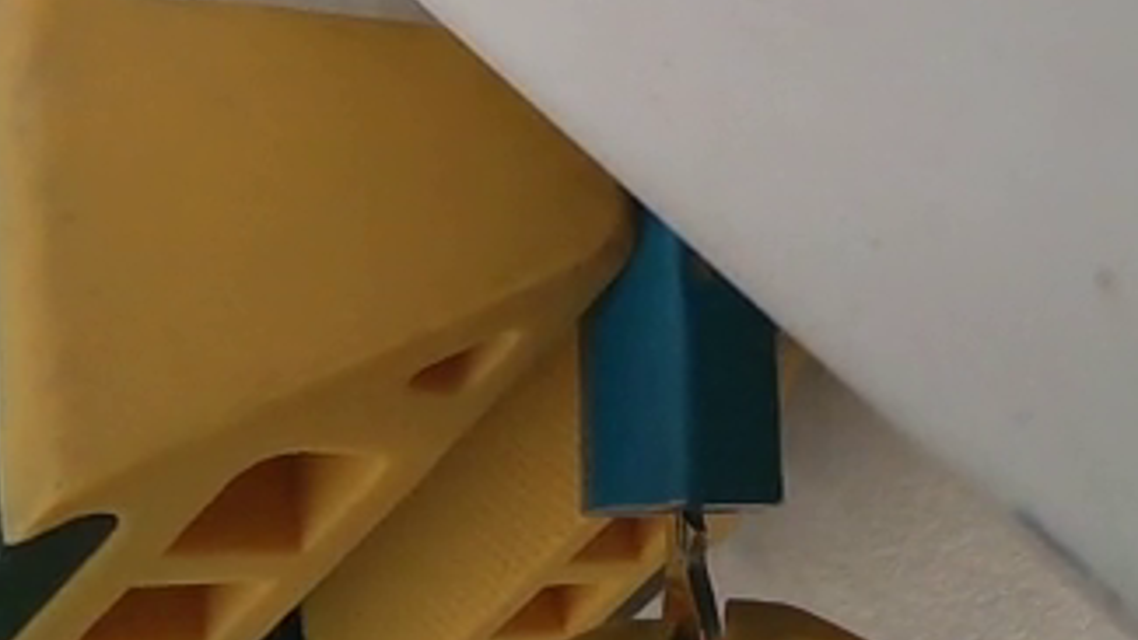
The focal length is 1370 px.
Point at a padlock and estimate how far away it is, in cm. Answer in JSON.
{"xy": [684, 379], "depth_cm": 9.2}
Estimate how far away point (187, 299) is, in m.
0.075
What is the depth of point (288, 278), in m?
0.078
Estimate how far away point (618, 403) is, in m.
0.094
